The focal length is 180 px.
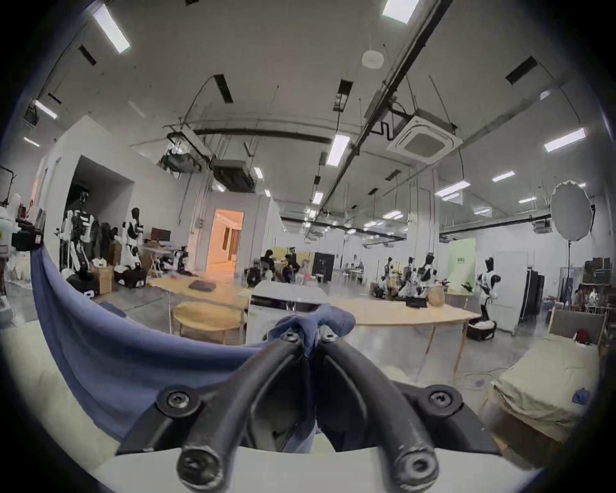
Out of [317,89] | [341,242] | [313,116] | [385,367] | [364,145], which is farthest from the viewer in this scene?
[341,242]

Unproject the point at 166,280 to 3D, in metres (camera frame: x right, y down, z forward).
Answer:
(-1.323, 0.318, 1.359)

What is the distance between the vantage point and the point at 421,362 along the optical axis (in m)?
1.724

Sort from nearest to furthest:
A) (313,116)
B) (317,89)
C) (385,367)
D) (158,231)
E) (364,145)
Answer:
(385,367), (317,89), (158,231), (313,116), (364,145)

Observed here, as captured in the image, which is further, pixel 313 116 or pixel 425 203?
pixel 425 203

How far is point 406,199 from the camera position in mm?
7020

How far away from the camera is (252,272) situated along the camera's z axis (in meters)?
2.606

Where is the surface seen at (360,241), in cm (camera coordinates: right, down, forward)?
(239.6, -22.3, 810.4)

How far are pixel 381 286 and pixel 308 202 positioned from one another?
5144mm

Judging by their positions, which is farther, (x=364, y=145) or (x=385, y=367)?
(x=364, y=145)

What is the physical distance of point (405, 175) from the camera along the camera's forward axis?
6.879 metres

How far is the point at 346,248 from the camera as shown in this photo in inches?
317.31

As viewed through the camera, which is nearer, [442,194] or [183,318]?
[183,318]

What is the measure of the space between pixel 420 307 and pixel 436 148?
263.4 cm

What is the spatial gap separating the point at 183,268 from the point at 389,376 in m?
3.978

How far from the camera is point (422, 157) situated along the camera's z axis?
107.93 inches

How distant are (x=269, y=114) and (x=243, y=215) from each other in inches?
137.82

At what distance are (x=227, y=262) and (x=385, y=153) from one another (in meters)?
7.045

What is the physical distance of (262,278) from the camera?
8.659ft

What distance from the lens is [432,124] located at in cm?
188.0

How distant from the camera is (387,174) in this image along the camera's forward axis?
7224 millimetres

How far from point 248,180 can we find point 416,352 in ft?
20.462

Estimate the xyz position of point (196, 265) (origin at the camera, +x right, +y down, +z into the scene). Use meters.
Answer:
(-3.989, 0.666, 5.760)
